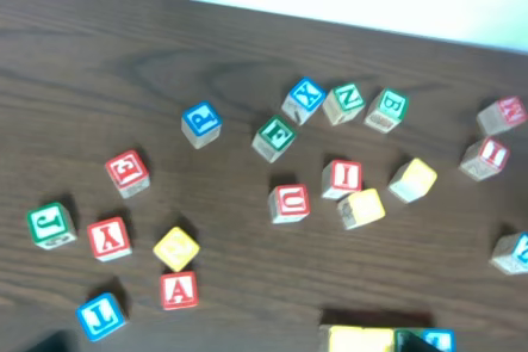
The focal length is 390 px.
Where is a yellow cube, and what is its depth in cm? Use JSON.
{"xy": [175, 249], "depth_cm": 34.5}
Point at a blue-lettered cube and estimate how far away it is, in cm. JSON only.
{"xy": [99, 314], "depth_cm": 32.4}
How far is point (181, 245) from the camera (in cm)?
34.7
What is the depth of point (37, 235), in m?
0.332
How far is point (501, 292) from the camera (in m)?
0.411
